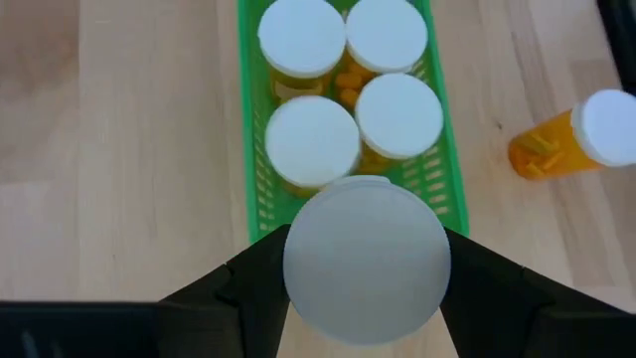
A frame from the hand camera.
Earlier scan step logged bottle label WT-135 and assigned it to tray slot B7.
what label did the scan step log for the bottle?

WT-135

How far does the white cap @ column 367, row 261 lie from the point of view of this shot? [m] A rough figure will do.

0.09 m

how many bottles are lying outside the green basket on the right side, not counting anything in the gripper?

one

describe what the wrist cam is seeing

A black gripper holds a white-capped container over a green basket with four white-capped orange pill bottles, with another orange bottle off to the right on a light wood surface.

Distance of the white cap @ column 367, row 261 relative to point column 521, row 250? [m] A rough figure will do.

0.20 m

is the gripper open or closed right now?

closed on an object

